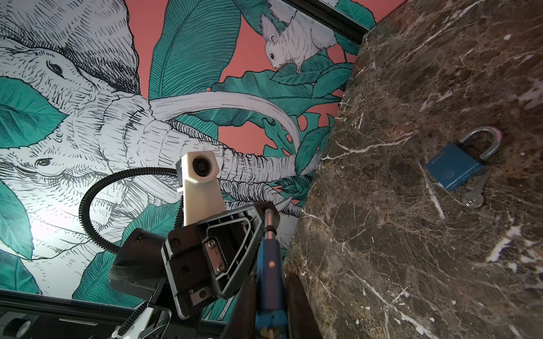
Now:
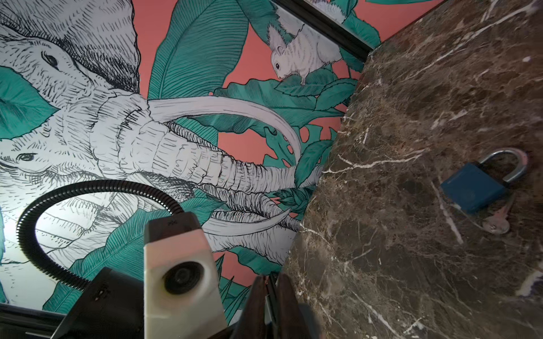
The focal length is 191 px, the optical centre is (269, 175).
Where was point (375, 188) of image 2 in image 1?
[369, 172]
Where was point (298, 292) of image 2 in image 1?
[301, 273]
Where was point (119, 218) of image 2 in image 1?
[132, 214]
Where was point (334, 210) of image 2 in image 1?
[332, 194]
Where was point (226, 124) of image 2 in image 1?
[225, 118]
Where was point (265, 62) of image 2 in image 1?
[260, 53]
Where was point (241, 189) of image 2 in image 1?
[243, 180]
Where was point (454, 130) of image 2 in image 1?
[440, 111]
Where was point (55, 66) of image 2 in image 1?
[60, 74]
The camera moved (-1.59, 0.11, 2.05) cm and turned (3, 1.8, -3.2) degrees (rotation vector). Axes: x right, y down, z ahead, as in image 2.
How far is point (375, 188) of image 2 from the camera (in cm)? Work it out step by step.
Same point in image 1: (369, 172)
Lens distortion: small
Corrected for the turn = (369, 172) rotated by (-3, -1.8, 3.2) degrees = (361, 187)
Shift in x = 361 - 375 = -14 px
Pixels from centre = 361 - 269 = 92 px
Depth = (focal length * move right - pixels from centre * move ahead) / shift = (191 * (-1.59) - 92 * 2.05) / (-14) = (-303.69 - 188.6) / (-14) = -492.29 / (-14) = 35.2 cm
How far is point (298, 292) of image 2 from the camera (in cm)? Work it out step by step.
Same point in image 1: (301, 273)
Lens distortion: small, but non-square pixels can throw off triangulation
Depth: about 46.3 cm
